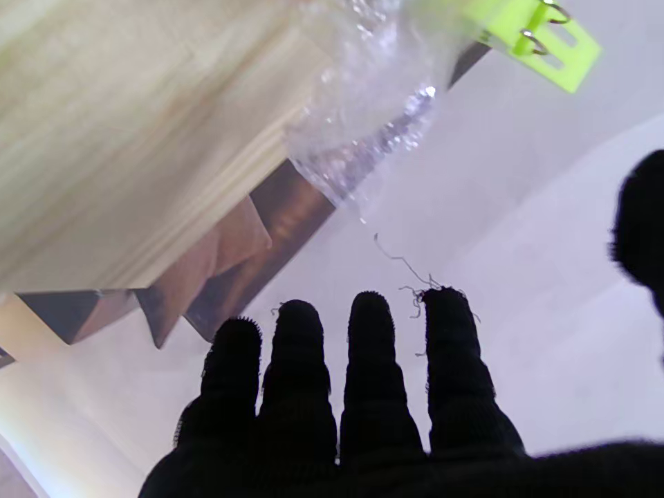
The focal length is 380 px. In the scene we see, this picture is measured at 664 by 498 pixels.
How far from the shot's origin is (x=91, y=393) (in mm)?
441

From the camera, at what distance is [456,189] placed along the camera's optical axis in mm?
278

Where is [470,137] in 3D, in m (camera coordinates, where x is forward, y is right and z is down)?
(0.271, 0.102, -0.082)

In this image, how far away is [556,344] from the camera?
10.46 inches

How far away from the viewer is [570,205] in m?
0.253

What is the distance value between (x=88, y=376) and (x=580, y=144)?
0.527 m

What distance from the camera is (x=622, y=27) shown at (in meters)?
0.233

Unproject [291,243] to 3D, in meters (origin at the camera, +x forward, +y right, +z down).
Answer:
(0.333, -0.034, -0.005)

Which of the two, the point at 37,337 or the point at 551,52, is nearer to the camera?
the point at 551,52

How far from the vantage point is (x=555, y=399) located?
0.887 ft

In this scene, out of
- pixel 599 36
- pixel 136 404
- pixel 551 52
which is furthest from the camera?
pixel 136 404

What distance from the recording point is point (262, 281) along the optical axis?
0.347 meters

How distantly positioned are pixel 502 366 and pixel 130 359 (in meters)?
0.369

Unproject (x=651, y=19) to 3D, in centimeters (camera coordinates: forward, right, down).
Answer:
(22.6, 20.7, -14.8)

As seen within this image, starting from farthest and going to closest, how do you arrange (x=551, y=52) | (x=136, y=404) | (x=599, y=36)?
(x=136, y=404) → (x=599, y=36) → (x=551, y=52)

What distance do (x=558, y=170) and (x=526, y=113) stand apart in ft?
0.150

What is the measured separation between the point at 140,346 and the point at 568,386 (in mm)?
399

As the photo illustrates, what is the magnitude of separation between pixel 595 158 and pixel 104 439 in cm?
55.4

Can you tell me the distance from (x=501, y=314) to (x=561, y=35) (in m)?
0.184

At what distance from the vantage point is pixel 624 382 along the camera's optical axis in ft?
0.832

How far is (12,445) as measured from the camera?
18.69 inches

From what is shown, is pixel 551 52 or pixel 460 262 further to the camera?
pixel 460 262

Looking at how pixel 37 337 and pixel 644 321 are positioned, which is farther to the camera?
pixel 37 337
